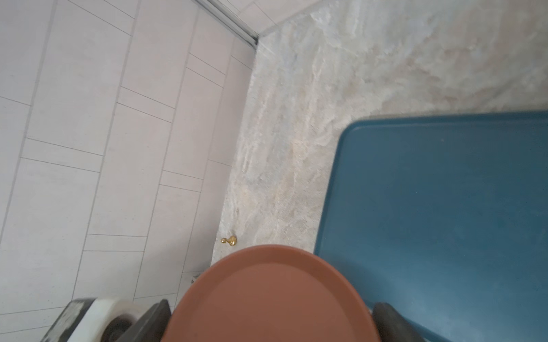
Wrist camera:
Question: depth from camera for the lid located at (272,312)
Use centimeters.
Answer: 8.3 centimetres

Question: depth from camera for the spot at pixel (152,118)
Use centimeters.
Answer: 59.7 centimetres

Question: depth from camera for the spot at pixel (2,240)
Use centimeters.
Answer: 43.4 centimetres

